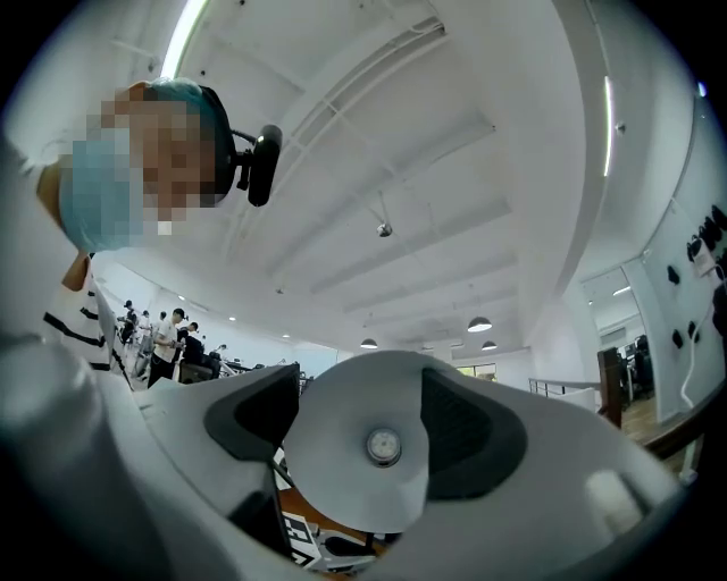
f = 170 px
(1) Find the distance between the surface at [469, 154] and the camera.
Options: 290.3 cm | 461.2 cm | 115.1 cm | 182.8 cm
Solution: 182.8 cm
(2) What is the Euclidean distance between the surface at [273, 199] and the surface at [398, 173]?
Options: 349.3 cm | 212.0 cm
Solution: 212.0 cm
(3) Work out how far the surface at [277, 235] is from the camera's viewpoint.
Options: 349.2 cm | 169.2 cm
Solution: 349.2 cm
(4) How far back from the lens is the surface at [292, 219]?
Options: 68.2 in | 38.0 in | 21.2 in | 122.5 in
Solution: 122.5 in
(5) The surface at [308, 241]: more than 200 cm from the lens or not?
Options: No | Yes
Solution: Yes
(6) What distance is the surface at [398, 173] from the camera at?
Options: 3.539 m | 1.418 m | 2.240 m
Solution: 2.240 m
